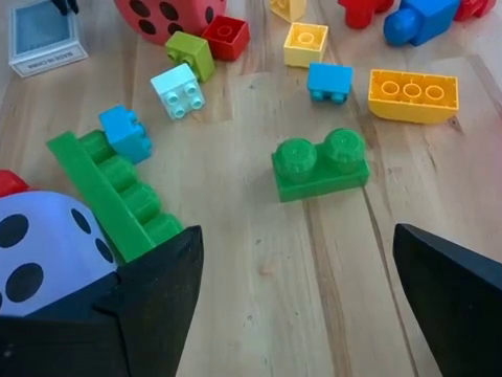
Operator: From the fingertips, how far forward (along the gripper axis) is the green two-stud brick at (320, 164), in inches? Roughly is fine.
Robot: 5 in more.
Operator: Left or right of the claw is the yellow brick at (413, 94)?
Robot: right
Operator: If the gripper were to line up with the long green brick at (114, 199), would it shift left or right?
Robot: From what I can see, left.
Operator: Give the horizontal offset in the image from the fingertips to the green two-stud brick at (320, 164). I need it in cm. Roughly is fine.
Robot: Approximately 2 cm right.
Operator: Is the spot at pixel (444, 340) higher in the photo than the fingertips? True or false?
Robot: False.
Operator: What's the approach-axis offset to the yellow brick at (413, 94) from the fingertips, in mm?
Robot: Still 167 mm.
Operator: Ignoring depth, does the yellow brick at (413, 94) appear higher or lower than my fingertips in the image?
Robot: In the image, the yellow brick at (413, 94) appears higher than the fingertips.
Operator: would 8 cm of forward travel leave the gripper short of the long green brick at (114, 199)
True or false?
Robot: True
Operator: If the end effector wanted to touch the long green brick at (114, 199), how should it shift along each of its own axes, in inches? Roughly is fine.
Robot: You'd move 5 in left, 1 in down and 4 in forward.
